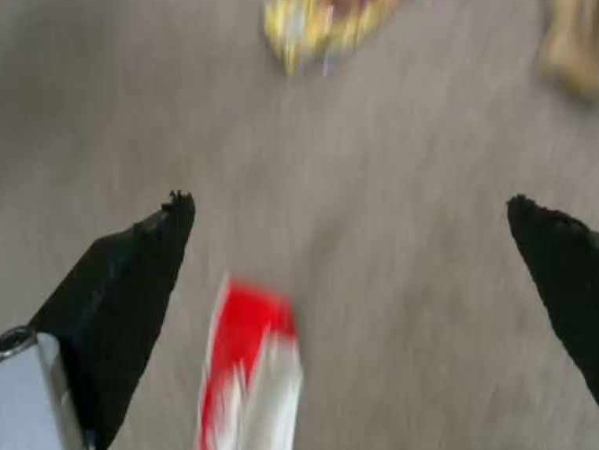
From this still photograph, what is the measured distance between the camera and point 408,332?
307mm

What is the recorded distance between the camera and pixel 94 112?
39.2cm

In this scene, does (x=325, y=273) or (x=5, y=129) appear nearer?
(x=325, y=273)

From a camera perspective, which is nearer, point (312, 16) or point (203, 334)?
point (203, 334)

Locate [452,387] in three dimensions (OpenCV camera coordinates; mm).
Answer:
(120, 95, 293)

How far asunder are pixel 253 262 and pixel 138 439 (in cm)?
13.5

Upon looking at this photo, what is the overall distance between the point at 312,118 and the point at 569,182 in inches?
9.27

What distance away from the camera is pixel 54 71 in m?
0.411

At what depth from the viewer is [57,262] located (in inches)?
14.01

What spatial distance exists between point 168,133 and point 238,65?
0.287ft

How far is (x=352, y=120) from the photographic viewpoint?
36.2cm

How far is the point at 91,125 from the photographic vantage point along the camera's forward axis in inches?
15.30

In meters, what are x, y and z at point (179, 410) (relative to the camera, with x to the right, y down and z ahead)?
(-0.095, 0.110, 0.312)

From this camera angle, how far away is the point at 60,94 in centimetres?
40.2

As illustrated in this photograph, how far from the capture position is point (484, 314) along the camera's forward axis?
0.304m

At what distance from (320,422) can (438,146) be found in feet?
0.683

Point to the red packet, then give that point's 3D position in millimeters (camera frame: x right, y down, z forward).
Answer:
[249,374], at (-36, 82, 286)
